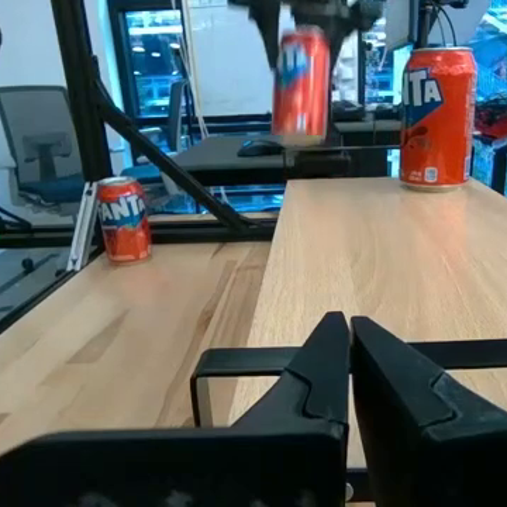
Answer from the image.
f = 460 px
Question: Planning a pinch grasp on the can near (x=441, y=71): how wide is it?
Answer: 62 millimetres

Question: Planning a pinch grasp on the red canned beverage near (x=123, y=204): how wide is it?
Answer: 66 millimetres

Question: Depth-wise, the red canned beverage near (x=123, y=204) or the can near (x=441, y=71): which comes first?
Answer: the can

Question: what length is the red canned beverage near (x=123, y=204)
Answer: 129 millimetres

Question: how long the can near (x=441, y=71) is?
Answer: 121 millimetres

